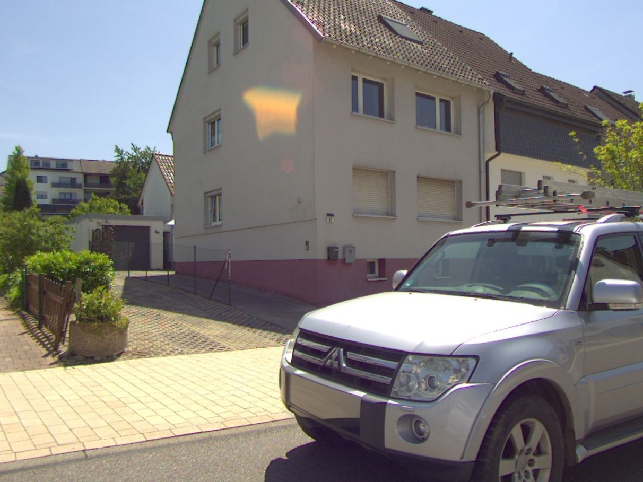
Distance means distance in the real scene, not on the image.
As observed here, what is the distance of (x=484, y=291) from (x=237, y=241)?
1343cm

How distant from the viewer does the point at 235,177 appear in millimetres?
17119

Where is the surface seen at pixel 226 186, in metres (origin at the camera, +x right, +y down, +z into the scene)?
(-3.27, -1.77, 17.63)

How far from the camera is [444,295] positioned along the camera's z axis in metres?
4.36

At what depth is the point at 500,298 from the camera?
149 inches

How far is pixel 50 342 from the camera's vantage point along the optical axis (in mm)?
7405

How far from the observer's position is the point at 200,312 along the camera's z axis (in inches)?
435

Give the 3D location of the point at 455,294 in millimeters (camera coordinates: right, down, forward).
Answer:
(1051, 403, 4255)

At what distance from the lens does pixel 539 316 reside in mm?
3274

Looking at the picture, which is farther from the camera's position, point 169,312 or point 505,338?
point 169,312

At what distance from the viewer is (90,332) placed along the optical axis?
7012mm

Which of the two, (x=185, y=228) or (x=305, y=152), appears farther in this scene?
(x=185, y=228)

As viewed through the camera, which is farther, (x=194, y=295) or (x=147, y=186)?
(x=147, y=186)

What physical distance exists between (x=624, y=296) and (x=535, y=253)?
1737mm

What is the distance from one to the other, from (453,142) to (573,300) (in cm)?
1457

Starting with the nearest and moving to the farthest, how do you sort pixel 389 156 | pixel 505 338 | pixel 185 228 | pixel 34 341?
pixel 505 338, pixel 34 341, pixel 389 156, pixel 185 228

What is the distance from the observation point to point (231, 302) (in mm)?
12540

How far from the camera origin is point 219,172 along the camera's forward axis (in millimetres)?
17944

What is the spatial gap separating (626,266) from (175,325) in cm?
729

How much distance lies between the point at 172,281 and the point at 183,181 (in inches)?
224

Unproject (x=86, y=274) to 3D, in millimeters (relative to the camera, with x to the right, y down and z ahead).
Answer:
(-5038, 682, 10733)

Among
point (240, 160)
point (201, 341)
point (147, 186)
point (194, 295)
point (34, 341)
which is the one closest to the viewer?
point (34, 341)

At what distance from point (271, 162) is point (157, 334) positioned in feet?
25.6
